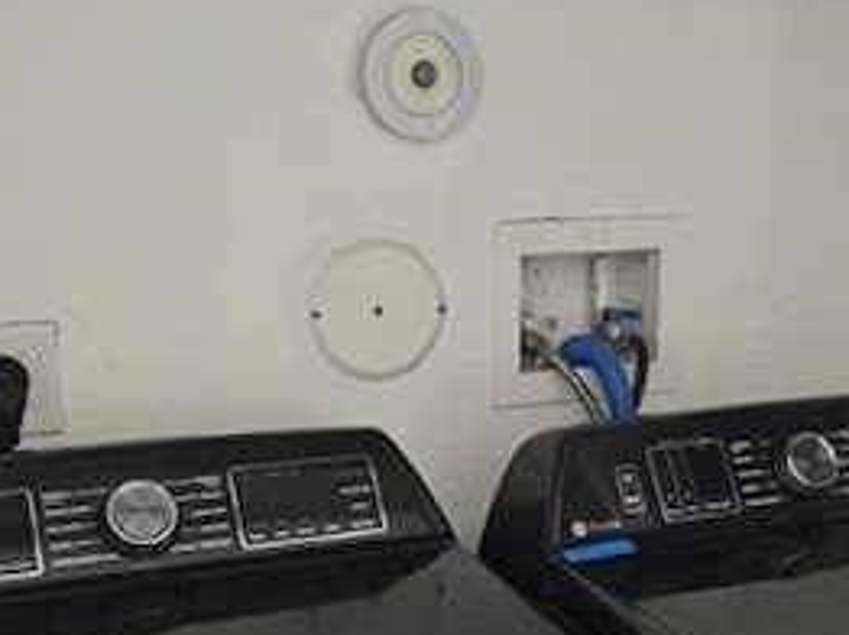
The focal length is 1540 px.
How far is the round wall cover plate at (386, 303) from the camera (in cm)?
167.0
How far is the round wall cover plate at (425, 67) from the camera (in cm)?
163.0
